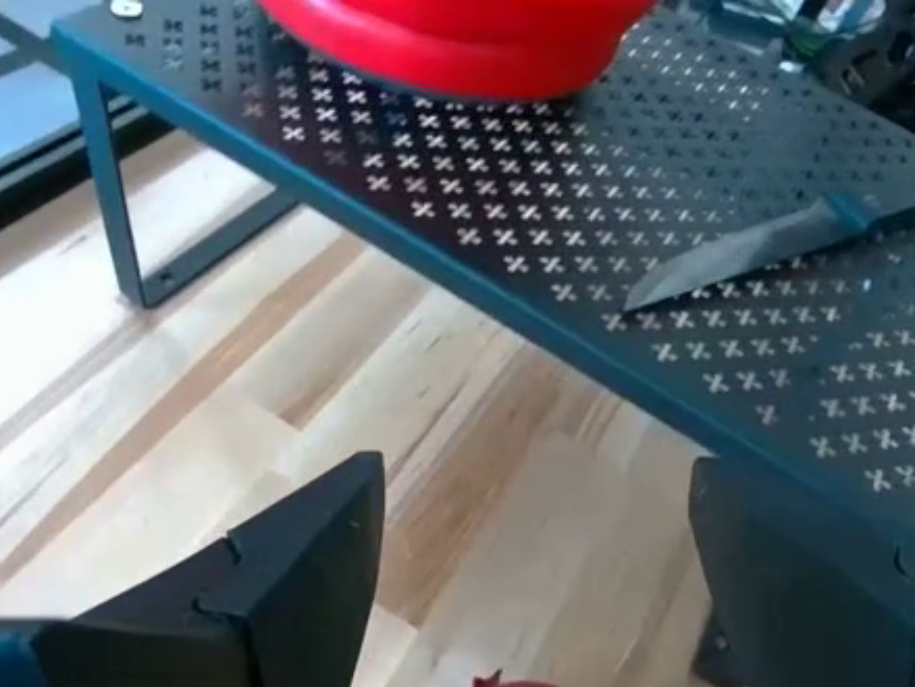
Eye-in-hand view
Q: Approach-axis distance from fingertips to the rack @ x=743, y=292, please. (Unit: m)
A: Approx. 0.108 m.
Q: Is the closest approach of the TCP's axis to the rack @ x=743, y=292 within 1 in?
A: No.
